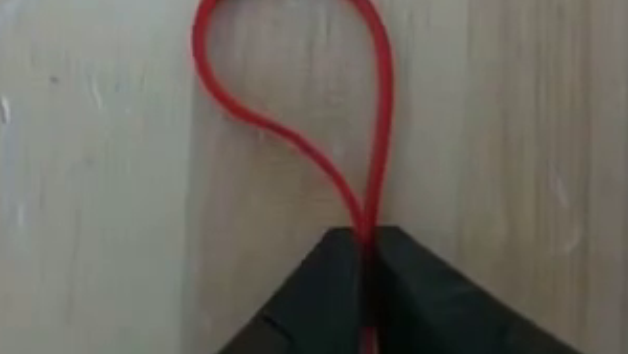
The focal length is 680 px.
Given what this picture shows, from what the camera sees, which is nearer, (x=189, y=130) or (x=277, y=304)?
(x=277, y=304)

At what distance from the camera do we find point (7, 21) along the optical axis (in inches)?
3.76

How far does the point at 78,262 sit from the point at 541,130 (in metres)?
0.072

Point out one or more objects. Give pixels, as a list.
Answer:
- red rubber band (289, 51)

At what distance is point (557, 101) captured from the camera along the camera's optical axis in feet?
0.337

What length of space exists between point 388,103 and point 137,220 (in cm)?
4.1

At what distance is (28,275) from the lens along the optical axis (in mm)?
99

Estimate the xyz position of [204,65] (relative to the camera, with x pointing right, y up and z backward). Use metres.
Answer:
(-0.016, 0.017, -0.100)

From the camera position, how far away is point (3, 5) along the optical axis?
0.095 metres

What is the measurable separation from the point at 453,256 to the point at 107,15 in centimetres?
6.2

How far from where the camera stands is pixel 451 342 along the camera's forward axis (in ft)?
0.230

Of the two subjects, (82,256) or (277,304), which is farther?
(82,256)

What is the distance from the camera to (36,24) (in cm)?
9.6

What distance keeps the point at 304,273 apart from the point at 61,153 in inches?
1.61

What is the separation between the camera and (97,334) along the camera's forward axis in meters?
0.100

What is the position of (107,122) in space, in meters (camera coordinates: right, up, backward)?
(-0.030, 0.008, -0.099)

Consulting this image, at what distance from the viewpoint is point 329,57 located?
0.101 metres
